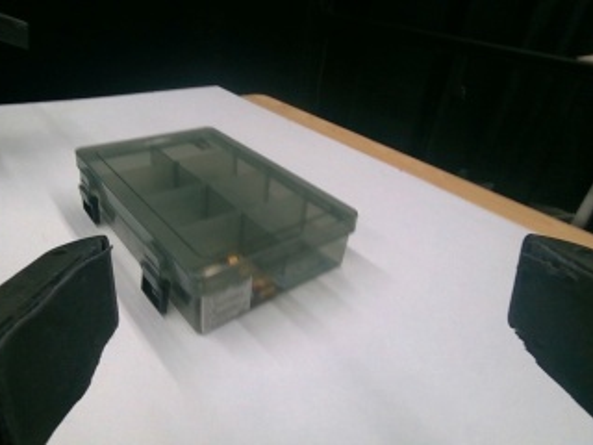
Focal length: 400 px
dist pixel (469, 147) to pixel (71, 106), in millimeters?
Close to 1884 millimeters.
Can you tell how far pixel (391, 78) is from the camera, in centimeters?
Looks like 153.3 centimeters.
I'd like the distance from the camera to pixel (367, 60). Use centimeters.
Its depth is about 153.1 centimeters.
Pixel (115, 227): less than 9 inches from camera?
Nope
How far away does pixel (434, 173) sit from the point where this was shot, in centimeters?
It's about 53.3 centimeters away.
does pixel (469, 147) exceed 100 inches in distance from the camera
Nope
